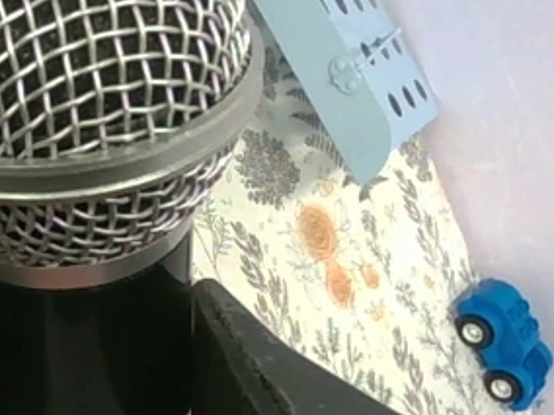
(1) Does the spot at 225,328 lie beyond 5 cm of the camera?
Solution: Yep.
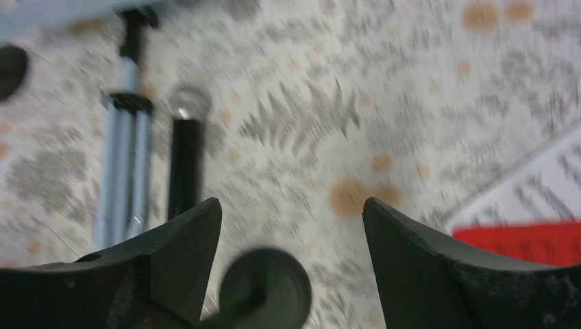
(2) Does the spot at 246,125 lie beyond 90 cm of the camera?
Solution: Nope.
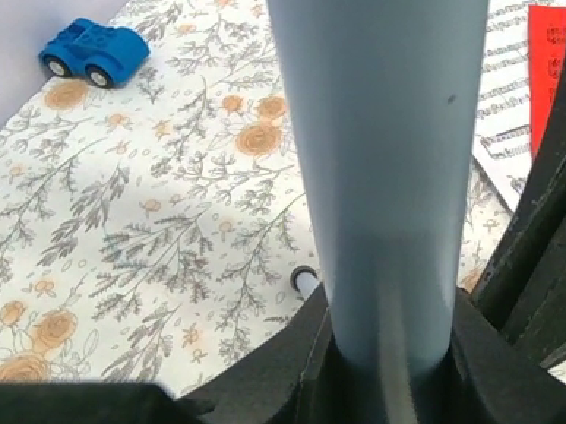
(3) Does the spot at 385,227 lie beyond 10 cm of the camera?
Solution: Nope.
